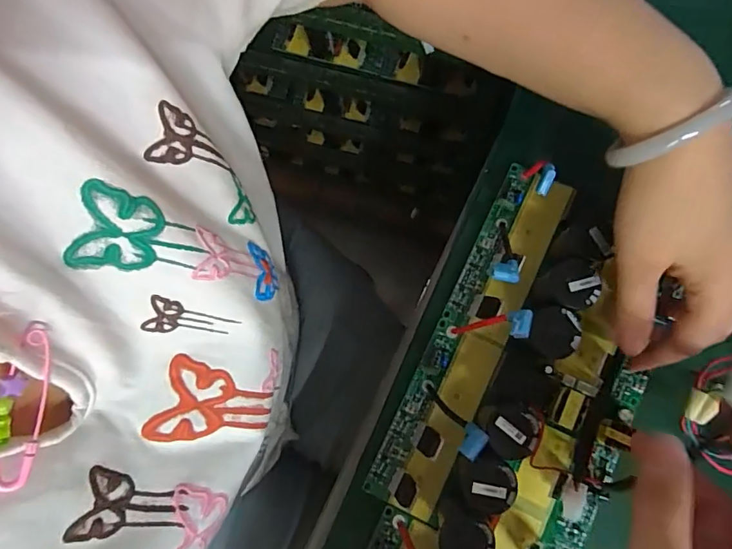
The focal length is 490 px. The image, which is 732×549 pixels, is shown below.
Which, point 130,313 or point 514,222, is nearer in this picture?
point 130,313

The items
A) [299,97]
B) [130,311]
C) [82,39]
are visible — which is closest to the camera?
[82,39]

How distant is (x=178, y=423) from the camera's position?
23.6 cm

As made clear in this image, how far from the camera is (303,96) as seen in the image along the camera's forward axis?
719 mm

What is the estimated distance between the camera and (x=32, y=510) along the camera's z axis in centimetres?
19.4

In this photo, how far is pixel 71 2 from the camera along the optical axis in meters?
0.17

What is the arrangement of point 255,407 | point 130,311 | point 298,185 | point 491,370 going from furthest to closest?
point 298,185, point 491,370, point 255,407, point 130,311

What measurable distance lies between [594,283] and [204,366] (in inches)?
8.36

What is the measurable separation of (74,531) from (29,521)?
0.02 meters

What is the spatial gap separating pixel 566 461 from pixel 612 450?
0.100 feet

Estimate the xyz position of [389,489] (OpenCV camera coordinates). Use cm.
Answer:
(1.6, 13.7, 31.0)

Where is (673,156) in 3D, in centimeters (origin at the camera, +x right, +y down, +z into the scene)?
(13.6, -5.2, 20.3)

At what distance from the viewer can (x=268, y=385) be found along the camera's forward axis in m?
0.26

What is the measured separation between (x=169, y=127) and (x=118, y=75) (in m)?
0.03

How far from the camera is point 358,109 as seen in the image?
0.71 m

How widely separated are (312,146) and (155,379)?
0.69 m

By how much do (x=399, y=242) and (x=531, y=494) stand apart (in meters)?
0.75

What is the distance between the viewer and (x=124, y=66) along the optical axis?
0.19m

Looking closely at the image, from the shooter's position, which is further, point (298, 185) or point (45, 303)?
point (298, 185)

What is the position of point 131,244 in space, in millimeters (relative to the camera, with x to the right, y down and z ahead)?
(-91, -12, 201)

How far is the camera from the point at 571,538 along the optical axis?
0.956 ft

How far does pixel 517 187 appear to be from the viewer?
0.33 meters

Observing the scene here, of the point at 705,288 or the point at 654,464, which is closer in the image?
the point at 654,464
